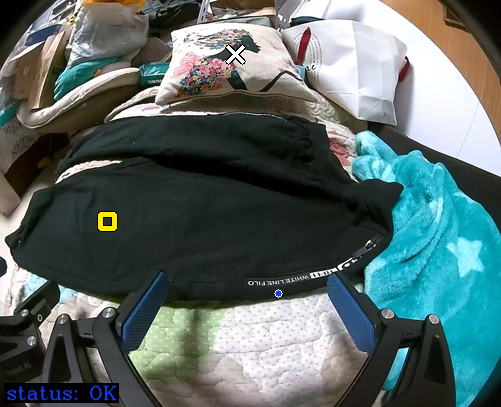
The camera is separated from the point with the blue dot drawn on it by fifteen centimetres.
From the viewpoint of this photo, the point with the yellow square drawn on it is sixteen centimetres away.
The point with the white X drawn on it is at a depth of thirty-four centimetres.
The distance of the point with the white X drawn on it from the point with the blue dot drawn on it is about forty-eight centimetres.
